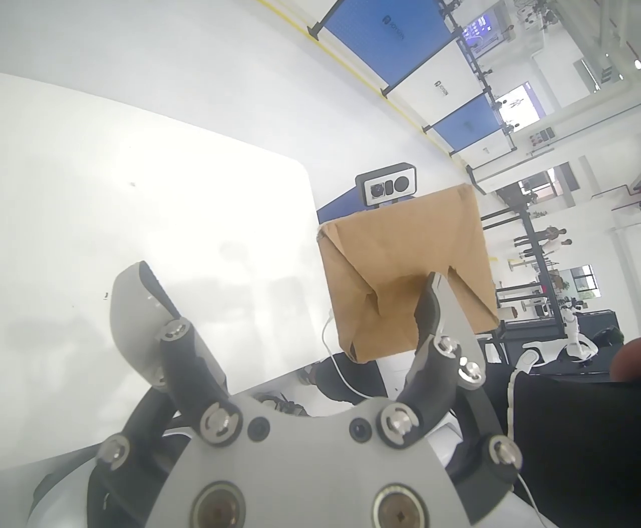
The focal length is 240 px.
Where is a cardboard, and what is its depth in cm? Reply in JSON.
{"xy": [379, 255], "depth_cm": 13.8}
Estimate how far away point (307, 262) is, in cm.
67.8
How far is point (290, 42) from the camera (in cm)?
229.4
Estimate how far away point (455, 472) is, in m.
0.066
